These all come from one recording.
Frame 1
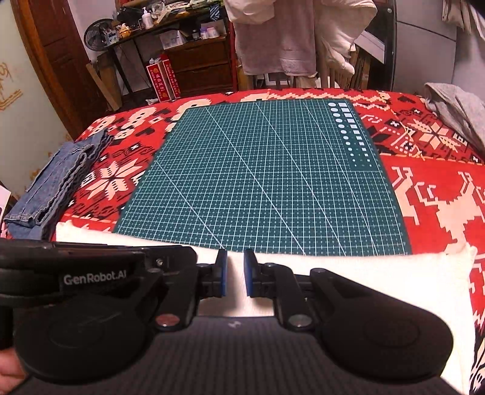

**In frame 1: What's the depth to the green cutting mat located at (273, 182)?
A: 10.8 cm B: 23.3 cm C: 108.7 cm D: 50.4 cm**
B

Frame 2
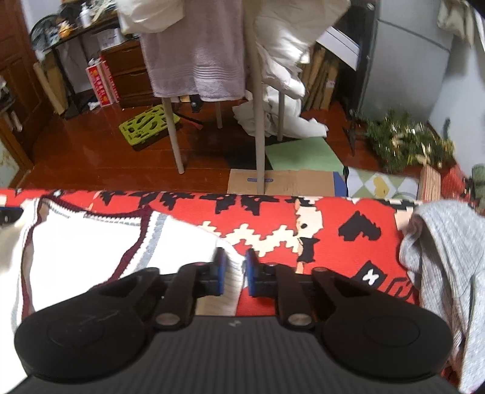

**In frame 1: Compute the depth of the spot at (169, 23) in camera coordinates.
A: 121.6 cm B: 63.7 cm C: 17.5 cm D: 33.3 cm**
A

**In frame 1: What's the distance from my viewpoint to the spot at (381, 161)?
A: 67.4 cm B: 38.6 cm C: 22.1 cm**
C

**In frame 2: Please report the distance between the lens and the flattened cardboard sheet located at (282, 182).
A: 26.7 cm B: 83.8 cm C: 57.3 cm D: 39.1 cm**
B

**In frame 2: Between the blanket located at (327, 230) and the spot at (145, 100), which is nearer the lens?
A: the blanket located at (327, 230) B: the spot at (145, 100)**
A

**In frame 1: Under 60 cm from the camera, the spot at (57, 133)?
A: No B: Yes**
A

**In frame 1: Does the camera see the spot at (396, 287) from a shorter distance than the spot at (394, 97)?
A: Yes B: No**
A

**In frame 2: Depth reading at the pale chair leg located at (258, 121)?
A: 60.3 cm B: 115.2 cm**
A

